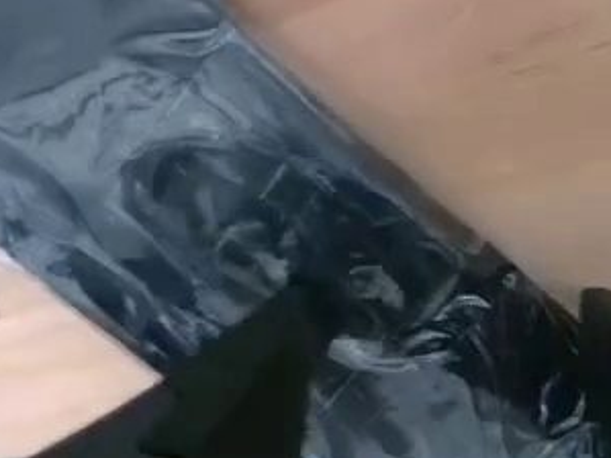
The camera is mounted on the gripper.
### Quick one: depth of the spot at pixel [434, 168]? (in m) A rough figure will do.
0.09 m.

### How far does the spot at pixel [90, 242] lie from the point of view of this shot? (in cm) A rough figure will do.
11 cm.

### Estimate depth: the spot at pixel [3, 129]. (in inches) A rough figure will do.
4 in.

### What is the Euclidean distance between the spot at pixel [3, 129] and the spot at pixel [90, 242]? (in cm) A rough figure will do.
2 cm.

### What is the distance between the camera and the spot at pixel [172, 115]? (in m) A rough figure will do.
0.10 m.

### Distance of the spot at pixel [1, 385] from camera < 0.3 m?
Yes.

